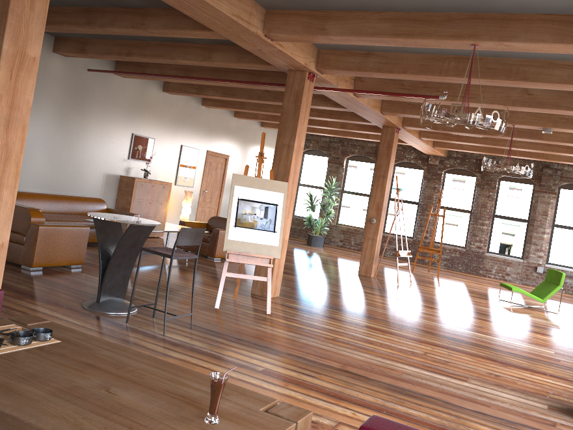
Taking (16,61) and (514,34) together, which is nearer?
(16,61)

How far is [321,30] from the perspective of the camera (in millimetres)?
5943

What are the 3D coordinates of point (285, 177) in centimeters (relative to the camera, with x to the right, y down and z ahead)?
(-1, -51, 771)

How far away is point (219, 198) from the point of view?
49.6ft

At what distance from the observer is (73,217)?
9.85 metres

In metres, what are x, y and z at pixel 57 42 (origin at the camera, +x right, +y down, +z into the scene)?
(-3.87, -2.91, 9.70)

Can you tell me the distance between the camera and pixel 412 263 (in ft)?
53.1

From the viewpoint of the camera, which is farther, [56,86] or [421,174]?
[421,174]

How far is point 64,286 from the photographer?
6533mm

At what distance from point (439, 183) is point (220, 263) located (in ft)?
26.6

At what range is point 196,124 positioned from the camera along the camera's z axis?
13650 millimetres

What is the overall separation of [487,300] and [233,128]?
7692 mm

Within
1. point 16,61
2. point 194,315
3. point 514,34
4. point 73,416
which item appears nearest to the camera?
point 73,416

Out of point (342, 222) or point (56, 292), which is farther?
point (342, 222)

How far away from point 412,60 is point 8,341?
18.6 ft

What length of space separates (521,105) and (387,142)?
4021mm

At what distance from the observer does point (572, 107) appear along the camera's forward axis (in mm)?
7505

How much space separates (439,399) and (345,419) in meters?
1.14

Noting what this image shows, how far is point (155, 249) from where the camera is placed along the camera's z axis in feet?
18.0

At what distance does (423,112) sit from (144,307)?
11.4ft

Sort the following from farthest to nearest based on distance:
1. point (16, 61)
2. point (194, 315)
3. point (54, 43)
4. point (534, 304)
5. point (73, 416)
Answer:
point (534, 304)
point (54, 43)
point (194, 315)
point (16, 61)
point (73, 416)

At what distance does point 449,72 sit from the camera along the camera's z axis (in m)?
6.79

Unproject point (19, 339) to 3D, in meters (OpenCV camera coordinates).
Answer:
(-1.23, 0.58, 2.72)
